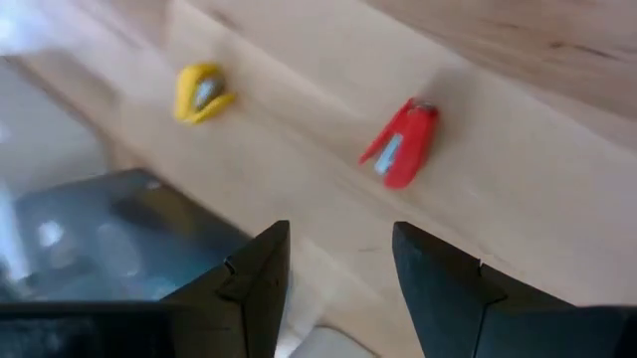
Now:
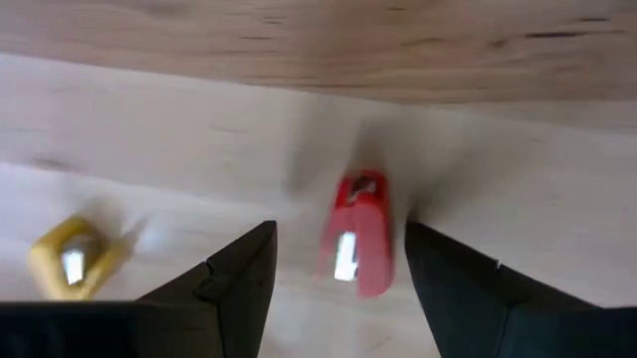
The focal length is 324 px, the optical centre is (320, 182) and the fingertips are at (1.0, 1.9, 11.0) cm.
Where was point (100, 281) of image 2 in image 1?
[211, 112]
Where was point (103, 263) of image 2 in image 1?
[218, 101]
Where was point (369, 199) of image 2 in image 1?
[423, 118]
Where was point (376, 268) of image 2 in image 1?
[404, 170]
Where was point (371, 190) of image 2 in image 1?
[427, 113]
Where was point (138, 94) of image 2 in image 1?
out of view
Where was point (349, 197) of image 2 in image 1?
[410, 112]
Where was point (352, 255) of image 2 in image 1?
[391, 154]
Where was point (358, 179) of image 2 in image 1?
[420, 105]
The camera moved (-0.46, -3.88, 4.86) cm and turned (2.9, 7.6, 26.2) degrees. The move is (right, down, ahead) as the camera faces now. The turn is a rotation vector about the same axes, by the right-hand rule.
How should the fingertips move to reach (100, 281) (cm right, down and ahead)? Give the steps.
Same point in image 1: (211, 112)
Lens distortion: small
Corrected for the turn = (211, 112) rotated by (-2.9, -7.6, -26.2) degrees = (145, 193)
Shift in y = 193 − 281 = -88 px
Pixels from centre = 193 − 182 = 11 px
Depth = (focal length × move down − pixels from centre × move ahead) ÷ shift = (324 × (-3.88) − 11 × 4.86) ÷ (-88) = (-1257.12 − 53.46) ÷ (-88) = -1310.58 ÷ (-88) = 14.9 cm
Right of the camera ≈ -10.3 cm
Down from the camera ≈ 4.7 cm
From the fingertips = (right, down, depth) − fingertips = (-10.3, 4.7, 14.9) − (1.0, 1.9, 11.0) = (-11.3, 2.8, 3.9) cm
Between the fingers? no
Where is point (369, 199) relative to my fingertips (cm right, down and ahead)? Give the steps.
Same point in image 1: (423, 118)
Lens distortion: small
Corrected for the turn = (423, 118) rotated by (-2.9, -7.6, -26.2) degrees = (345, 108)
Shift in y = 108 − 199 = -91 px
Pixels from centre = 108 − 182 = -74 px
Depth = (focal length × move down − pixels from centre × move ahead) ÷ shift = (324 × (-3.88) − (-74) × 4.86) ÷ (-91) = (-1257.12 − (-359.64)) ÷ (-91) = -897.48 ÷ (-91) = 9.9 cm
Right of the camera = (x − centre x) × depth ÷ focal length = (369 − 320) × 9.9 ÷ 324 = 1.5 cm
Down from the camera = (y − centre y) × depth ÷ focal length = (199 − 182) × 9.9 ÷ 324 = 0.5 cm
From the fingertips = (right, down, depth) − fingertips = (1.5, 0.5, 9.9) − (1.0, 1.9, 11.0) = (0.5, -1.4, -1.1) cm
Between the fingers? maybe
